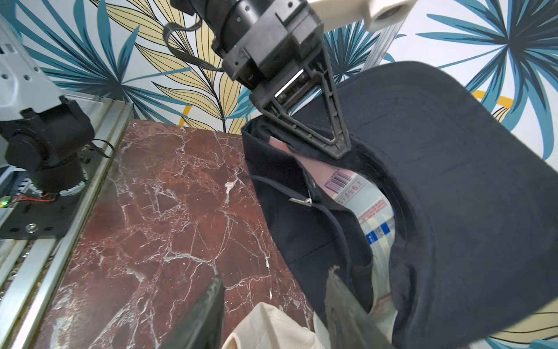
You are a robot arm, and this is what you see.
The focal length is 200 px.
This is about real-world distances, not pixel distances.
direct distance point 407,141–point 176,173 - 45.8 cm
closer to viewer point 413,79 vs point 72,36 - point 413,79
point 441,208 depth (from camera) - 13.2 cm
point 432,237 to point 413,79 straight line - 11.0 cm
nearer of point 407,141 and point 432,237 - point 432,237
